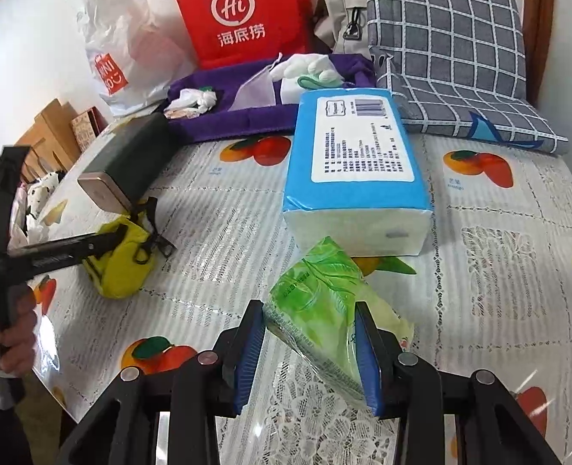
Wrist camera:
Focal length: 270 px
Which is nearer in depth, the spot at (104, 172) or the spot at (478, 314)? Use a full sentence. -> Between the spot at (104, 172) and the spot at (478, 314), the one closer to the camera is the spot at (478, 314).
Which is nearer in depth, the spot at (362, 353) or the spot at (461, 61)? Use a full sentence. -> Between the spot at (362, 353) and the spot at (461, 61), the one closer to the camera is the spot at (362, 353).
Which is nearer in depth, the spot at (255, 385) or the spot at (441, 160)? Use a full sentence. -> Between the spot at (255, 385) and the spot at (441, 160), the one closer to the camera is the spot at (255, 385).
